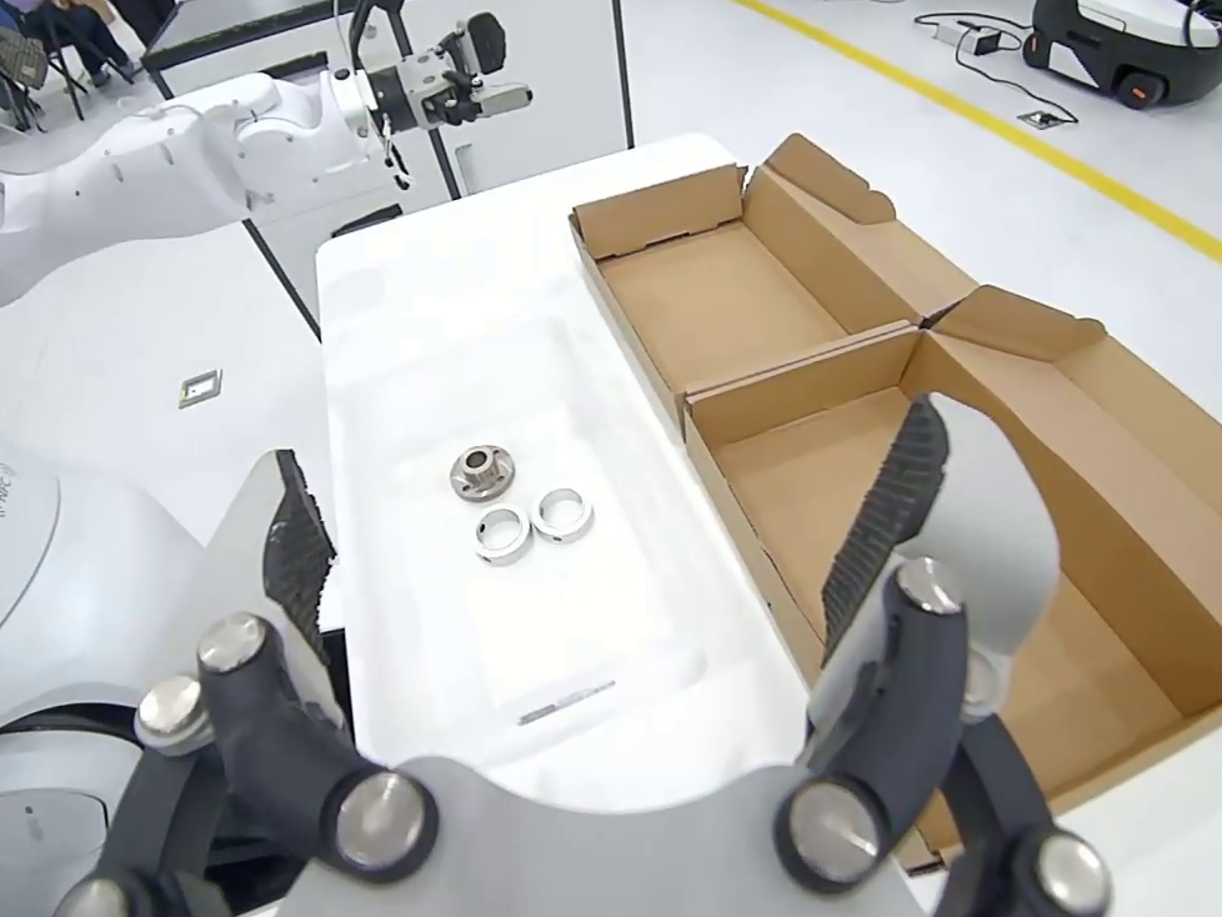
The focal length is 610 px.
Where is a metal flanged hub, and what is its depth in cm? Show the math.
Position in the image: (481, 472)
Endpoints: (453, 488), (511, 459)
Span in pixels = √((511 - 453)² + (488 - 459)²) = 65 px
True span ≈ 5.4 cm
Depth = focal length × true span / span in pixels = 610 × 5.4 / 65 = 50.7 cm
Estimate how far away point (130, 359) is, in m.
1.821
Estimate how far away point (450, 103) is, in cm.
55.8
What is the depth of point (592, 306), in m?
0.660
